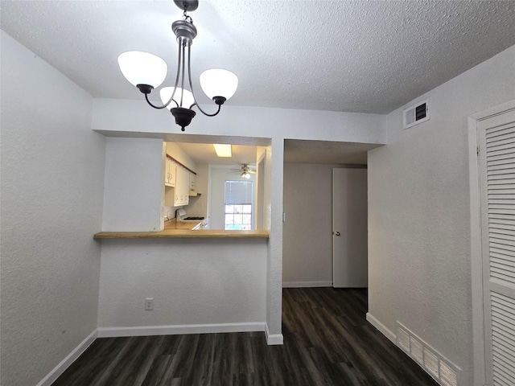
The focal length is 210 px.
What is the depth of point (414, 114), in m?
1.924
